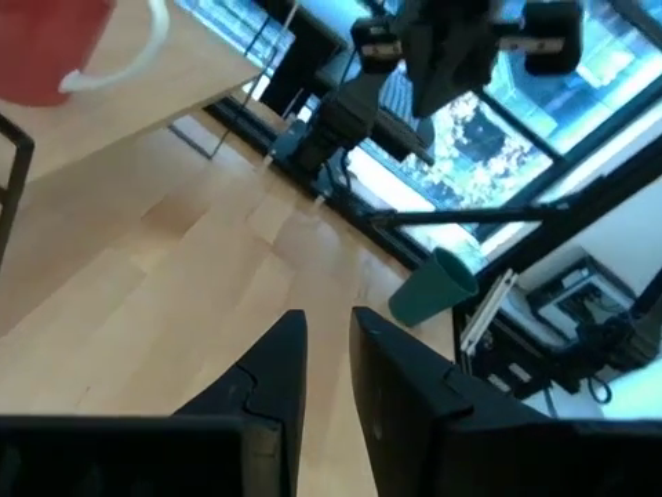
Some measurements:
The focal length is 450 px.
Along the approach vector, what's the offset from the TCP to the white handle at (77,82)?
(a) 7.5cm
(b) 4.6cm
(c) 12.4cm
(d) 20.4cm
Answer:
d
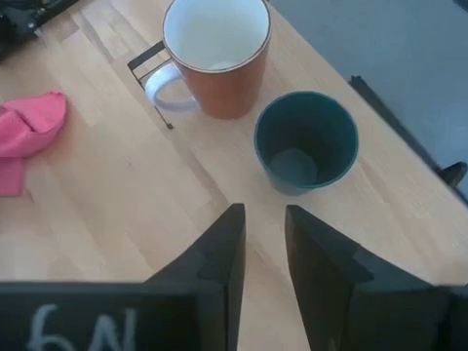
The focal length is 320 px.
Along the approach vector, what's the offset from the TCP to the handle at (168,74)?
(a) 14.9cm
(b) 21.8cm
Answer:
b
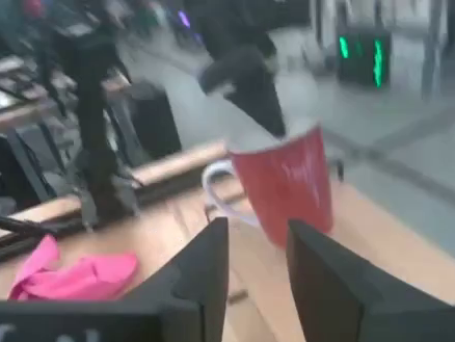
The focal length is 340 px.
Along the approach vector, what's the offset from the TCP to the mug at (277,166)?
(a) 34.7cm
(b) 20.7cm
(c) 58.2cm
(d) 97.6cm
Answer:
b
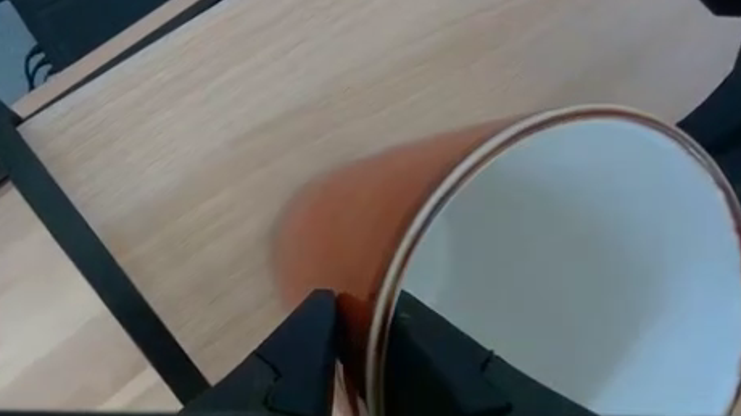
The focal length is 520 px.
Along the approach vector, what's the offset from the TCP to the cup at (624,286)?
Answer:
0.9cm
